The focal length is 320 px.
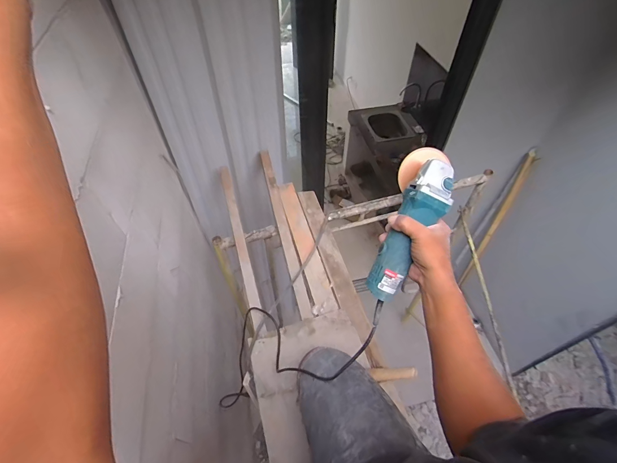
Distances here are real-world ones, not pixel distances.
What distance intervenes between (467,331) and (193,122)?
1232mm

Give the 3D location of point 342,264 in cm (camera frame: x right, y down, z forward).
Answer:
(11.8, 11.4, 109.1)

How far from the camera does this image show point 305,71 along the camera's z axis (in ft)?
4.507

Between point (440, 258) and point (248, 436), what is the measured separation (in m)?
1.661

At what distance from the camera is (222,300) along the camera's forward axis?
182.8cm

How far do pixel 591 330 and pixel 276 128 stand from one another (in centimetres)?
237.3

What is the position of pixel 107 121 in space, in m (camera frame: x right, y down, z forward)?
(-0.524, -0.286, 0.825)

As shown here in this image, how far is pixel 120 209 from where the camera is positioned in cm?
81.3

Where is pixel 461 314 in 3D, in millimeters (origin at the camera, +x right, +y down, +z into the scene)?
(222, 120, 459)

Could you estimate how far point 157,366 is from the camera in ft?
2.887

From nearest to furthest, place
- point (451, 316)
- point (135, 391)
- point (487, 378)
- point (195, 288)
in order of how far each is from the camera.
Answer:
point (487, 378)
point (451, 316)
point (135, 391)
point (195, 288)

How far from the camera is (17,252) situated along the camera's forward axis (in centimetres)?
15.4

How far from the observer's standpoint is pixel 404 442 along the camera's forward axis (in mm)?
558

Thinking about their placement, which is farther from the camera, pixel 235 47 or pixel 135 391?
pixel 235 47

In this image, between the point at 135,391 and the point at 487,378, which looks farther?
the point at 135,391

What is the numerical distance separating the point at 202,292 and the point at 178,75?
947mm

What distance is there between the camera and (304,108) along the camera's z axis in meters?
1.489

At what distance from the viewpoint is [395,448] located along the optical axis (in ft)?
1.802

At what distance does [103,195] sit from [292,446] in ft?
2.486

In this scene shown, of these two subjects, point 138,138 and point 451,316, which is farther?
point 138,138

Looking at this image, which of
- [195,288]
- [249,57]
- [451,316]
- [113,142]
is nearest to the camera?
[451,316]

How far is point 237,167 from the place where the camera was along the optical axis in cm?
149.7

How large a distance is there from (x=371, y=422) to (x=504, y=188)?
206.7 cm
